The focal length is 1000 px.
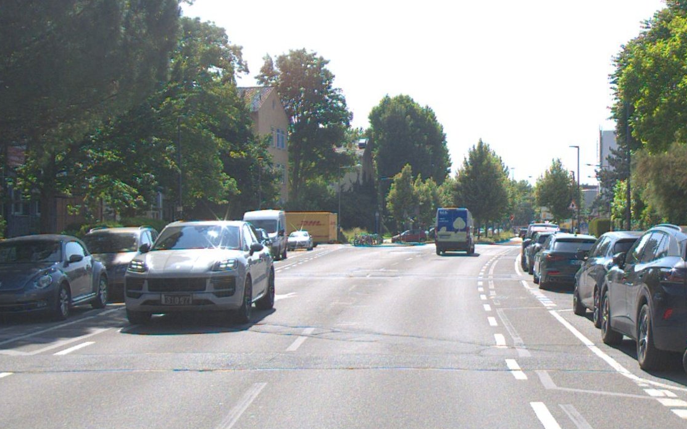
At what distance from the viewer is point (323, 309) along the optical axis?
1922 cm

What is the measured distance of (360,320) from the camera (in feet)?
55.9

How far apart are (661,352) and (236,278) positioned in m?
8.27

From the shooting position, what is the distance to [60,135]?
88.6 feet

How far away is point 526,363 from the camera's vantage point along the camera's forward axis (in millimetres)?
11407

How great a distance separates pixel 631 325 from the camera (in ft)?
40.0

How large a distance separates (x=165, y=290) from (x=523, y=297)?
9.16m

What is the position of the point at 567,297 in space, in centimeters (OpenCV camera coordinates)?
(516, 182, 2265)

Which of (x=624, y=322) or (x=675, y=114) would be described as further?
(x=675, y=114)

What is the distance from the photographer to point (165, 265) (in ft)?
55.7

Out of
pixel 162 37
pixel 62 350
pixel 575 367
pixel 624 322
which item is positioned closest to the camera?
pixel 575 367

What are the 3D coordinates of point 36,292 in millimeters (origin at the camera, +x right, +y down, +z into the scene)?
(-5232, 1279, 17677)

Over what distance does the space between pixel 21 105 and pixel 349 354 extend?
14.6m

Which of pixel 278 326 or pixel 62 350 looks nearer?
pixel 62 350

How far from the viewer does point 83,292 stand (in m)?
19.5

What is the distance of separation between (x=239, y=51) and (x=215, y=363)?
48.0 meters

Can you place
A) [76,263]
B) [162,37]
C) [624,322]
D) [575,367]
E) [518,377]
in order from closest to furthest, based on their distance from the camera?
1. [518,377]
2. [575,367]
3. [624,322]
4. [76,263]
5. [162,37]

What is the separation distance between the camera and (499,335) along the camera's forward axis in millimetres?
14550

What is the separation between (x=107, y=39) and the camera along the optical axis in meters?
21.4

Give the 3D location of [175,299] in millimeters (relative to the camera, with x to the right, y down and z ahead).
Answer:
(-2777, 1338, 16902)

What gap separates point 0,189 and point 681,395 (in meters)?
36.5

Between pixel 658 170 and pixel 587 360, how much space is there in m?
19.1

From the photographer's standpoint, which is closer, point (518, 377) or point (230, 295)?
point (518, 377)
